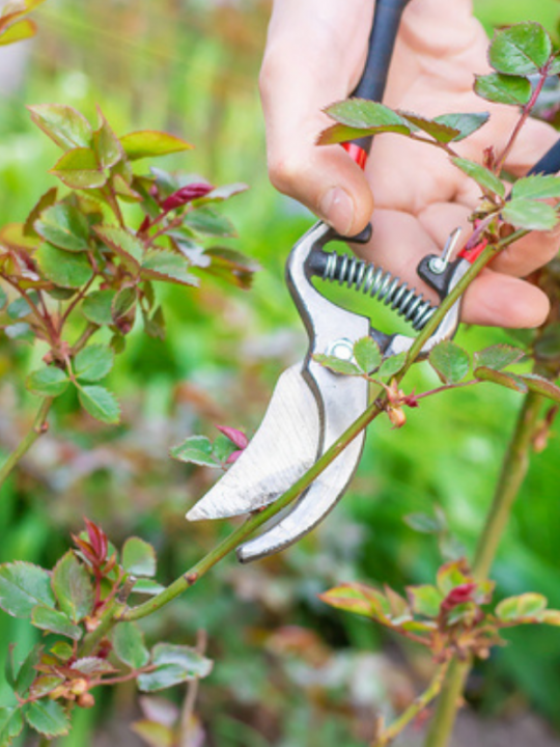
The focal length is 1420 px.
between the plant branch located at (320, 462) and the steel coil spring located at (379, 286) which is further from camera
the steel coil spring
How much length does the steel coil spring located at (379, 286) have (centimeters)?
3.3cm
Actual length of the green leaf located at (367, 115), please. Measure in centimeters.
2.0cm
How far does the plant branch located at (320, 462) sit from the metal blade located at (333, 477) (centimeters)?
4.5cm
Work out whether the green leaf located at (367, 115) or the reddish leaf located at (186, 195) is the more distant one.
the reddish leaf
